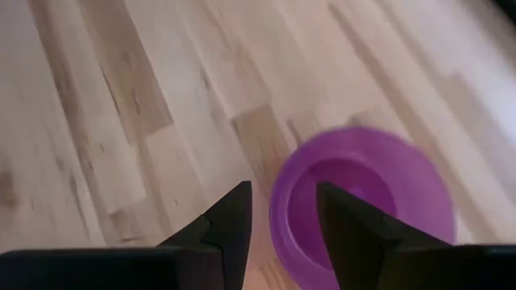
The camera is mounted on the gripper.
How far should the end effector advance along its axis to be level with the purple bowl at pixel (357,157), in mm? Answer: 106 millimetres
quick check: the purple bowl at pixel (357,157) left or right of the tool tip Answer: Right
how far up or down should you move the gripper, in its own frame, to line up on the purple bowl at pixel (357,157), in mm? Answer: 30 millimetres down
